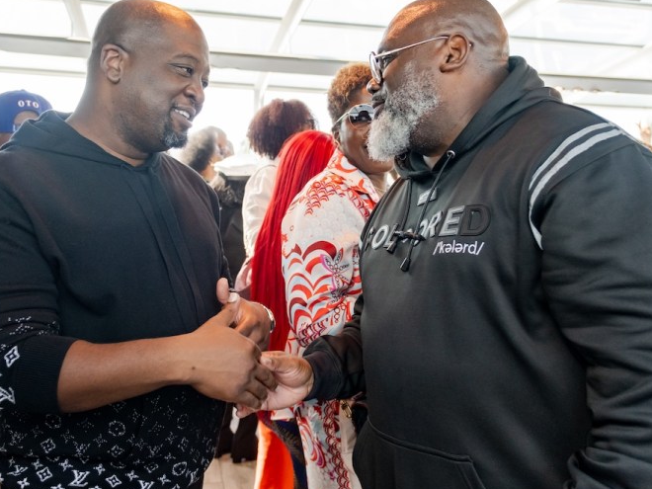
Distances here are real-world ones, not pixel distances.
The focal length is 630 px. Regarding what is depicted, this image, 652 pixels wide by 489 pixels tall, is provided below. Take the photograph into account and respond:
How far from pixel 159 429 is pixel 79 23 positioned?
17.6ft

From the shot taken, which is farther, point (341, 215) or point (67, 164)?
point (341, 215)

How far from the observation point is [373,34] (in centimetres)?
646

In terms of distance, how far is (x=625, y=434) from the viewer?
104cm

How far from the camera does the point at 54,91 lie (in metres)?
6.78

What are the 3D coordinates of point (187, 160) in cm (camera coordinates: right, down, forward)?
(-105, -64, 474)

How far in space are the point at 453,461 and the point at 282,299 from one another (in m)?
1.26

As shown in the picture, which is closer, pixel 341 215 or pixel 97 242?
pixel 97 242

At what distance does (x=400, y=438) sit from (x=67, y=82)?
6512 mm

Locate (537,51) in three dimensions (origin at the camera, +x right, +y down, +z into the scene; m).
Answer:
(2.31, -2.10, 6.89)

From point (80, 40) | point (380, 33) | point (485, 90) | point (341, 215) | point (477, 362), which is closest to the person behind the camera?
point (477, 362)

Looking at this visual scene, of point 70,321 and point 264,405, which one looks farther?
point 264,405

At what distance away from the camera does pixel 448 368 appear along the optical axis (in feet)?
4.23

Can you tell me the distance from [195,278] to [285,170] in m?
1.01

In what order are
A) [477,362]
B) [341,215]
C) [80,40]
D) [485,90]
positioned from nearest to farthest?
[477,362] < [485,90] < [341,215] < [80,40]

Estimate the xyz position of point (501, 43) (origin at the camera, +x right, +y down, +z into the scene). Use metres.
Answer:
(0.42, -0.48, 1.51)

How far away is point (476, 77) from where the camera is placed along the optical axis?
149 cm

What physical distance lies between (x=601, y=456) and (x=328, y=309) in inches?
40.8

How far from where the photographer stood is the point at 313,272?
6.62ft

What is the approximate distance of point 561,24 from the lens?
632 centimetres

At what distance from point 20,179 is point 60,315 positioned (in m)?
0.31

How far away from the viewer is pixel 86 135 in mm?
1556

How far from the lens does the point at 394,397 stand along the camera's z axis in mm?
1414
